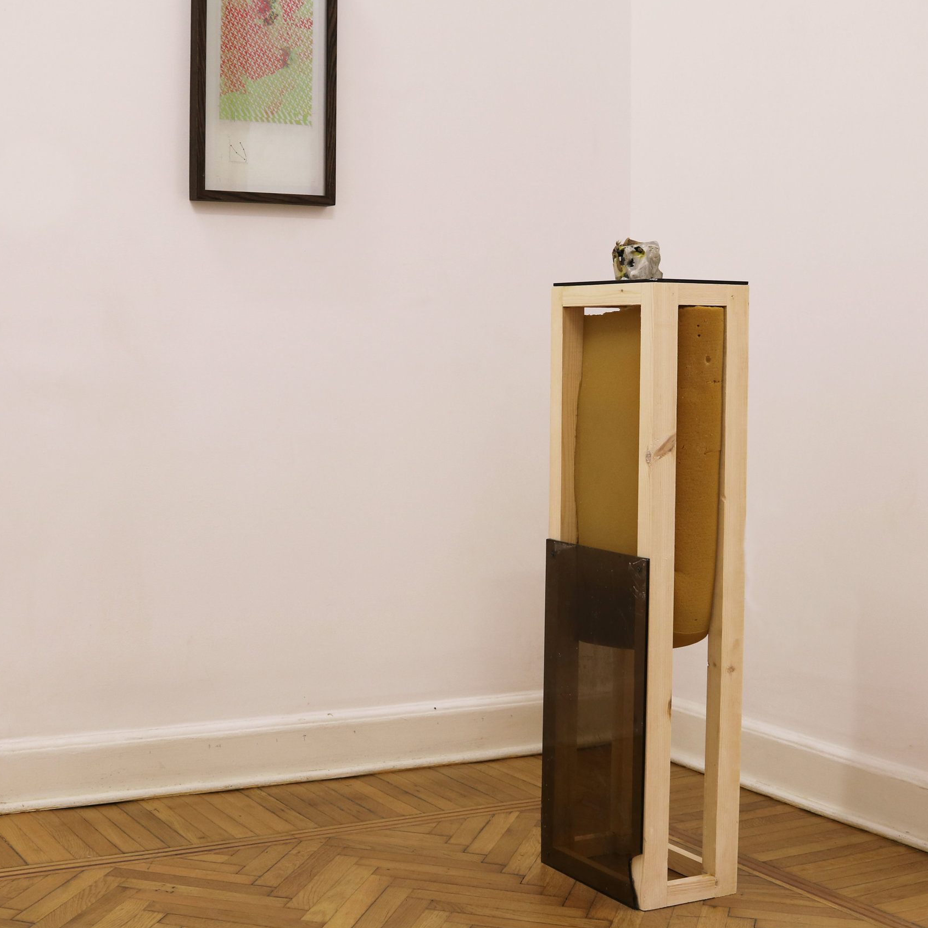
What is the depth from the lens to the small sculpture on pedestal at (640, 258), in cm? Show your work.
Edge pixels: (612, 258), (660, 258)
Real size across the view: about 8.0 cm
Size in pixels = 660 - 612 = 48 px
Focal length: about 1180 px
Distance = focal length * real size / size in pixels = 1180 * 8.0 / 48 = 196.7 cm
